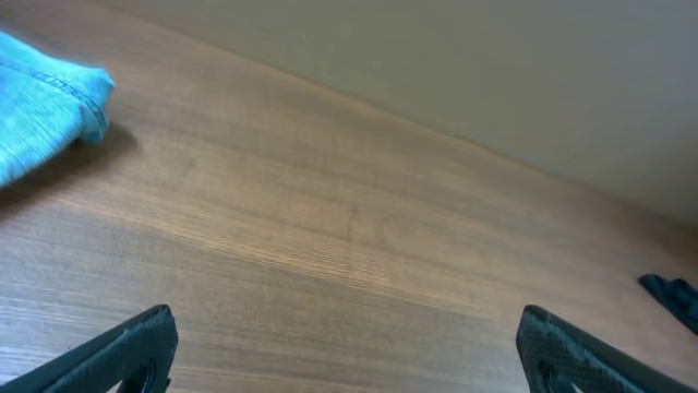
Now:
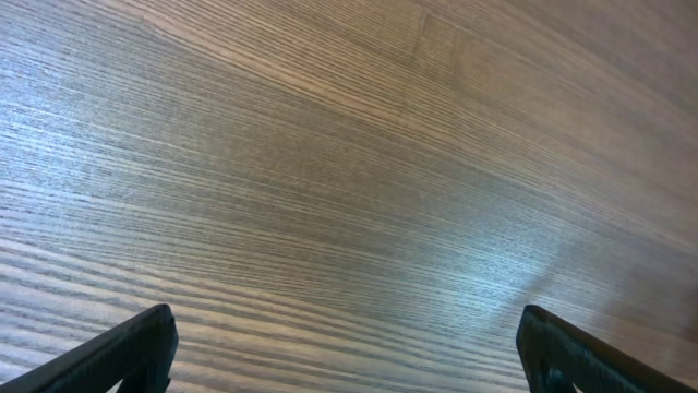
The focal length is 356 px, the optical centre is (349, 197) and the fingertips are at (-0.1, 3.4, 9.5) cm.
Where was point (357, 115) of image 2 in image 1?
[315, 275]
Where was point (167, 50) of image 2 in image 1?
[169, 244]
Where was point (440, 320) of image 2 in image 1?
out of view
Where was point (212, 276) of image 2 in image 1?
out of view
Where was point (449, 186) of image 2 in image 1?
[403, 320]
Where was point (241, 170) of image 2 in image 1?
[227, 323]
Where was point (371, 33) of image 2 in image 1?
[315, 222]
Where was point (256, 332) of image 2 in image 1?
out of view
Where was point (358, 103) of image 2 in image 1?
[314, 266]
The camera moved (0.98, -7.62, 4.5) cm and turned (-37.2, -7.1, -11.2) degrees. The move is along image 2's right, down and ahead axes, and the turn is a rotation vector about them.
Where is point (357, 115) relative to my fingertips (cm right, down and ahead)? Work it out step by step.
Same point in image 1: (315, 275)
Lens distortion: small
With the camera's turn undone = (315, 275) rotated by (37.2, 7.1, 11.2) degrees = (369, 29)
Shift in y = 29 − 115 = -86 px
Pixels from centre = 29 − 197 = -168 px
Depth = (focal length × move down − pixels from centre × move ahead) / shift = (356 × (-7.62) − (-168) × 4.5) / (-86) = (-2712.72 − (-756)) / (-86) = -1956.72 / (-86) = 22.8 cm
Right of the camera = (x − centre x) × depth / focal length = (357 − 349) × 22.8 / 356 = 0.5 cm
Down from the camera = (y − centre y) × depth / focal length = (115 − 197) × 22.8 / 356 = -5.3 cm
From the fingertips = (right, down, depth) − fingertips = (0.5, -5.3, 22.8) − (-0.1, 3.4, 9.5) = (0.6, -8.7, 13.3) cm
Between the fingers? no
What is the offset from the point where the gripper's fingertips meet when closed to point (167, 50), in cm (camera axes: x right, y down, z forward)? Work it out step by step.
Same point in image 1: (169, 244)
Lens distortion: small
With the camera's turn undone = (169, 244) rotated by (37.2, 7.1, 11.2) degrees = (216, -39)
Shift in y = -39 − 50 = -89 px
Pixels from centre = -39 − 197 = -236 px
Depth = (focal length × move down − pixels from centre × move ahead) / shift = (356 × (-7.62) − (-236) × 4.5) / (-89) = (-2712.72 − (-1062)) / (-89) = -1650.72 / (-89) = 18.5 cm
Right of the camera ≈ -9.6 cm
Down from the camera ≈ -7.7 cm
From the fingertips = (right, down, depth) − fingertips = (-9.6, -7.7, 18.5) − (-0.1, 3.4, 9.5) = (-9.5, -11.1, 9.0) cm
Between the fingers? no
